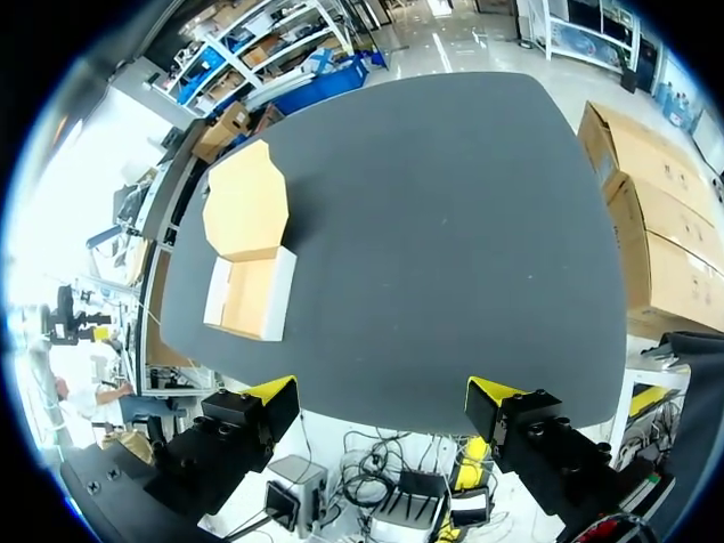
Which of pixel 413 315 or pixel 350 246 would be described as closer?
pixel 413 315

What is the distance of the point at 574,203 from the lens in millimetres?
225

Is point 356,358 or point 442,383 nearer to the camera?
point 442,383

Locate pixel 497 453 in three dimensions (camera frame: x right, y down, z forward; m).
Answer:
(0.049, 0.066, 0.058)

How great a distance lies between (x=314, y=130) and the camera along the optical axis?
1.661 ft

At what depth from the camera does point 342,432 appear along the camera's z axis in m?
0.90

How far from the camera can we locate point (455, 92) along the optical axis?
14.57 inches

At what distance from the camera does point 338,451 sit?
34.25 inches

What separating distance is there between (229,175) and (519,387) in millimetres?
553

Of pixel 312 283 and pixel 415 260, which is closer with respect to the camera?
pixel 415 260

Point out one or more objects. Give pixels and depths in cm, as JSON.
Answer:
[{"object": "box", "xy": [250, 288], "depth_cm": 42.4}]

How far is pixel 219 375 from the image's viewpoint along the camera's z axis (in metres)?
1.47

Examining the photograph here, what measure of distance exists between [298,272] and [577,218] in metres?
0.43

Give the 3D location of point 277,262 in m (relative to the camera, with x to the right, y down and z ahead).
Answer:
(-0.131, -0.014, 0.357)

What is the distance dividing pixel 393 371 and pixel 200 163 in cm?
259.4

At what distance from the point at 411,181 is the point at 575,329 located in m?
0.30

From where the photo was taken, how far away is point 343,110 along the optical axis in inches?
19.27

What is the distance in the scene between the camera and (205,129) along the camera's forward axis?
167.5 centimetres
